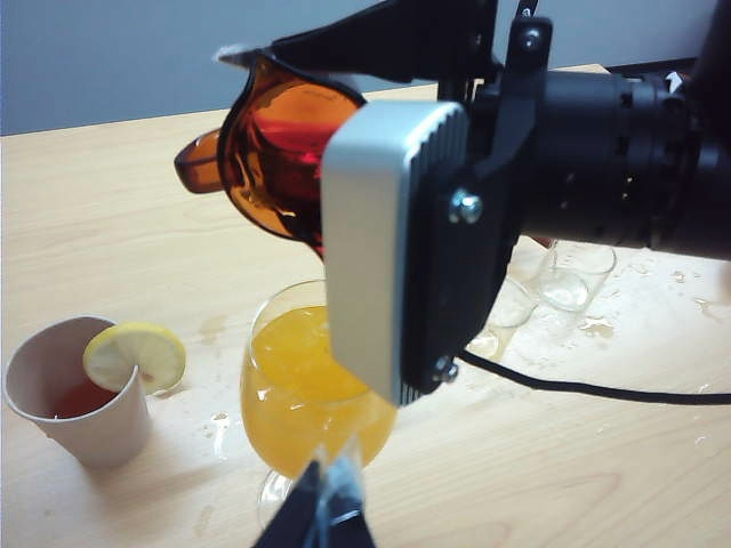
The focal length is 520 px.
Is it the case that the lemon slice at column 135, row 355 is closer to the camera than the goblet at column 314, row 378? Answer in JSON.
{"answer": false}
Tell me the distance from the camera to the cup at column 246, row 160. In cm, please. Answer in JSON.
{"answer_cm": 18}
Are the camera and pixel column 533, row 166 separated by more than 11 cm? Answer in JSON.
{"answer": true}
